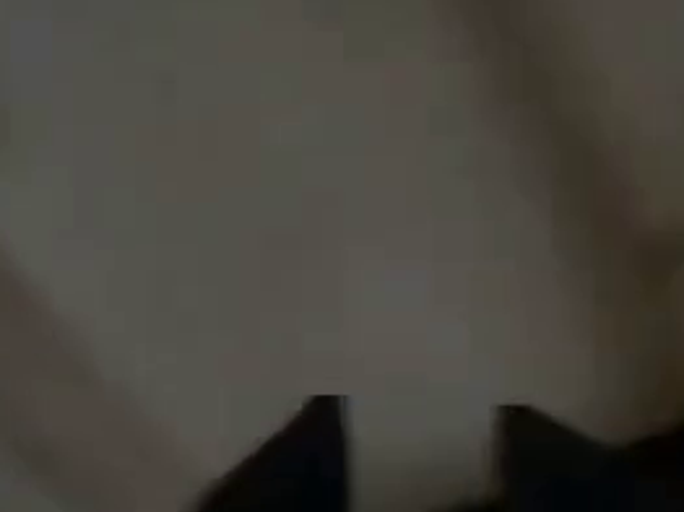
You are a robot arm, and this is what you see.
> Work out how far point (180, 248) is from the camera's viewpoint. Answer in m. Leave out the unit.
0.215
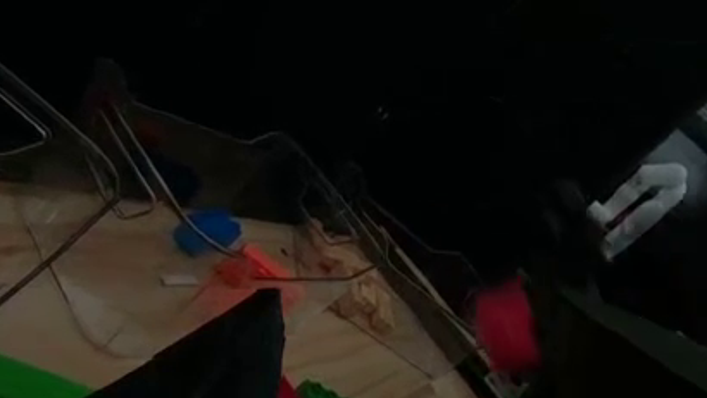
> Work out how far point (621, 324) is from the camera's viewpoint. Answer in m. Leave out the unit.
0.085
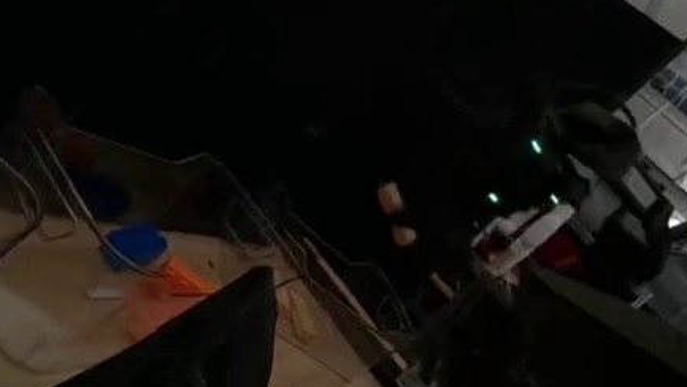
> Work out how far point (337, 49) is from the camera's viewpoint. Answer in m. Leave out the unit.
1.407
